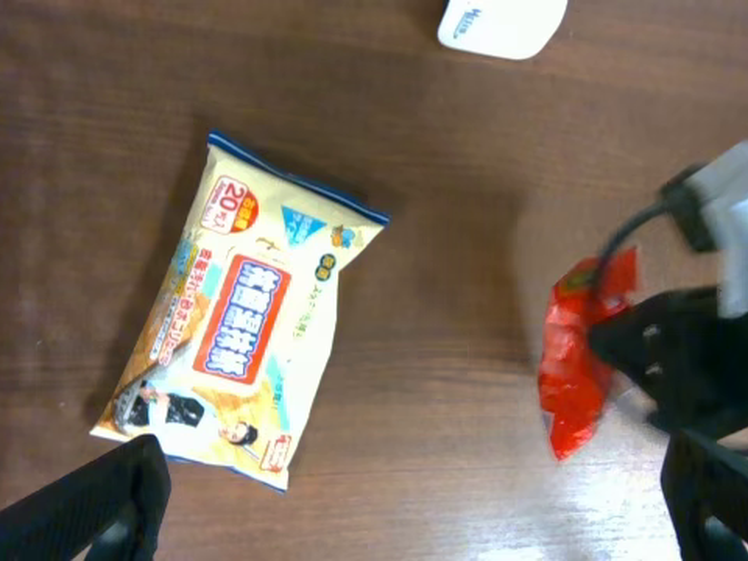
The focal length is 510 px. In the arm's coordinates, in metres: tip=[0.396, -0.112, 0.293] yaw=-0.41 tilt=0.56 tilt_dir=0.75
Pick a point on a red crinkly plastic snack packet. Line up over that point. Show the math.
Red crinkly plastic snack packet: pixel (575, 374)
Where the gripper would land: (321, 346)
Offset right in the image ≈ 0.162 m
Offset up in the image ≈ -0.015 m
Image right, in the arm's axes = (cos(yaw), sin(yaw)) = (cos(-0.41), sin(-0.41)) = (0.917, -0.399)
Image up, in the arm's axes = (-sin(yaw), cos(yaw)) = (0.399, 0.917)
Move = offset right × image right + offset up × image up = 0.162 × (0.917, -0.399) + (-0.015) × (0.399, 0.917) = (0.143, -0.078) m
Goal = tip + move = (0.396, -0.112) + (0.143, -0.078) = (0.539, -0.190) m
Length of the move = √(0.143² + (-0.078)²) = 0.163 m
Lined up already (within 0.02 m)? 0.163 ≥ 0.02, so no
